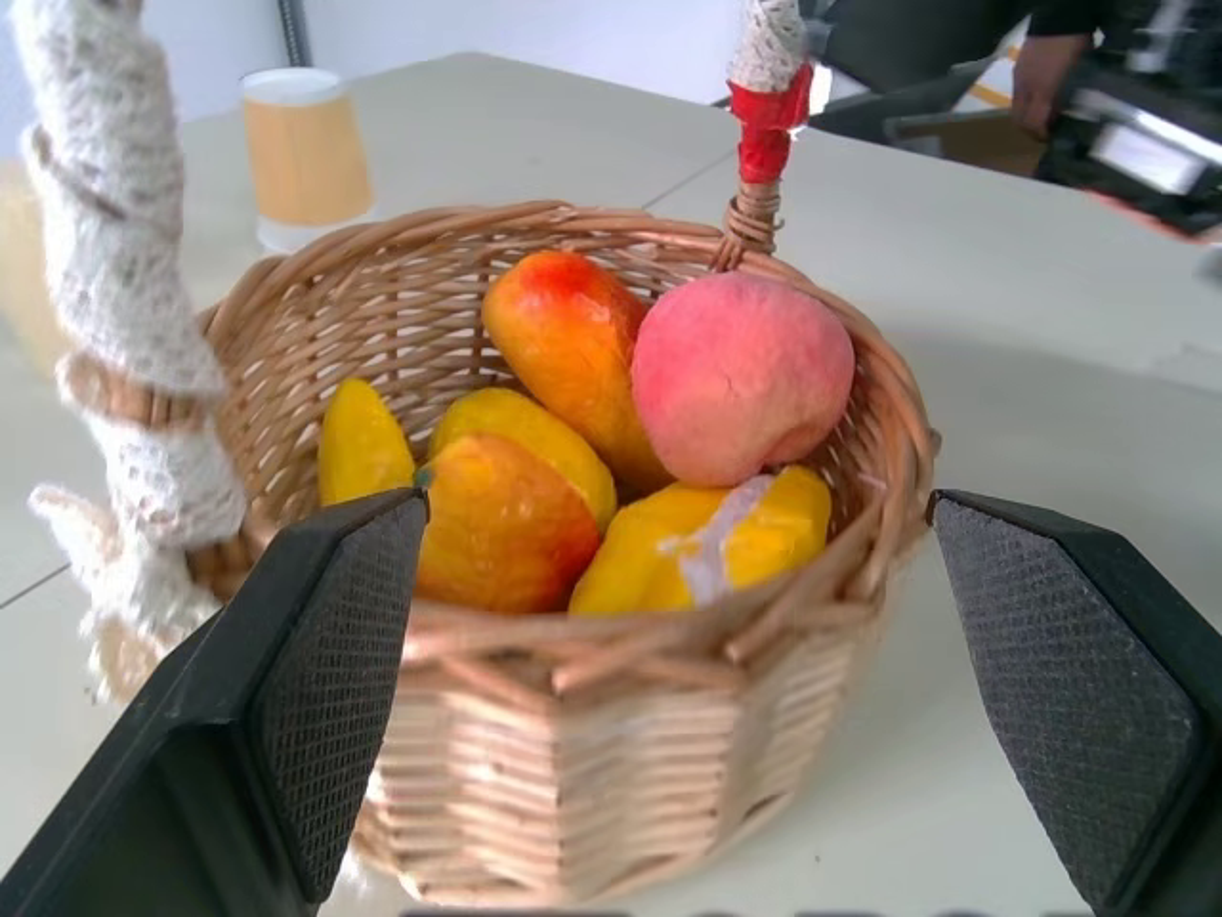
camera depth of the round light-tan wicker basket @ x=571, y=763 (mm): 137
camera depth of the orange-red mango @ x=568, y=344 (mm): 247
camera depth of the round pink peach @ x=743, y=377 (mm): 203
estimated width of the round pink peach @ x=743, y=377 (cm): 6
